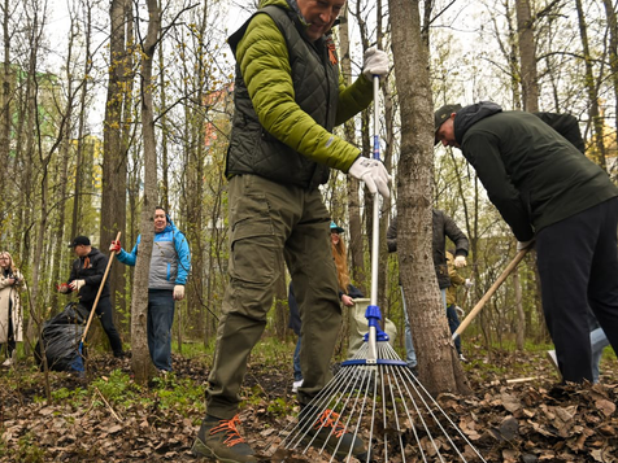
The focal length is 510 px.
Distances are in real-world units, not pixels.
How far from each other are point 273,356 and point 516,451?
604 centimetres

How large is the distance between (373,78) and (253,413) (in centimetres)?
243

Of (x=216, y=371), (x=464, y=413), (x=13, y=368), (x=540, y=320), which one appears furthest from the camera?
(x=540, y=320)

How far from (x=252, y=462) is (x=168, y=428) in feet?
4.26

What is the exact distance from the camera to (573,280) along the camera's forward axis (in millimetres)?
3030

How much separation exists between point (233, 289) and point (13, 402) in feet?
10.5

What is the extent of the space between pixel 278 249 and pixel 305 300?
0.36 meters

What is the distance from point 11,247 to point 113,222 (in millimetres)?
2949

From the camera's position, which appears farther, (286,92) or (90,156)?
(90,156)

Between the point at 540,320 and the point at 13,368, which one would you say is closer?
the point at 13,368

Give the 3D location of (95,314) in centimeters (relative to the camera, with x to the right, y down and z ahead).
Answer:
(-293, 114, 670)

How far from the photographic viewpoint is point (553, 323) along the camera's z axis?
3.04 metres

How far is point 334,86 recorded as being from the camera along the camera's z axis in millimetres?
2826

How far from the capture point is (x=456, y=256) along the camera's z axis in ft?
22.1

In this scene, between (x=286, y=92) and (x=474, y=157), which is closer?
(x=286, y=92)

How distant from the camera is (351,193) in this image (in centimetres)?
772

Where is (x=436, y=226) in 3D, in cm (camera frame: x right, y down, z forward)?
(156, -6, 656)

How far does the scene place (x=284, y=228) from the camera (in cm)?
255

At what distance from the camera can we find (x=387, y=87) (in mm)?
7238

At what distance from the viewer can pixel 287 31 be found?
2.57 metres

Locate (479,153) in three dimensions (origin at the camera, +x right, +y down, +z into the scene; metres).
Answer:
(1.06, -0.49, 3.37)

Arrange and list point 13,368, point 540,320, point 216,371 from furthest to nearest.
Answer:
point 540,320 → point 13,368 → point 216,371

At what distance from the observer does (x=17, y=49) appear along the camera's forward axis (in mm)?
8494
